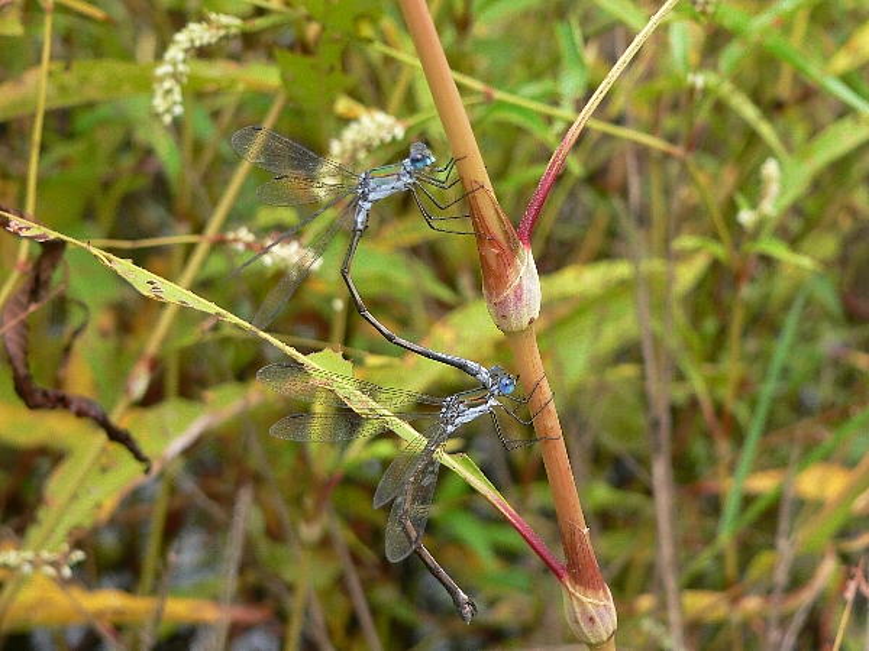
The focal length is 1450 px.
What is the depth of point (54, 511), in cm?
18.9
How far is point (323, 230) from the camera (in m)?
0.194
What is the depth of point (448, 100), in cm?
12.0
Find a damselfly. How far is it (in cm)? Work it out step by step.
Position in the image: (375, 420)
Endpoints: (257, 376), (526, 443)
Apparent span = √((526 − 257)² + (443 − 376)²) = 277 px
True span ≈ 3.2 cm
Depth = focal length × true span ÷ apparent span = 1450 × 3.2 ÷ 277 = 16.8 cm
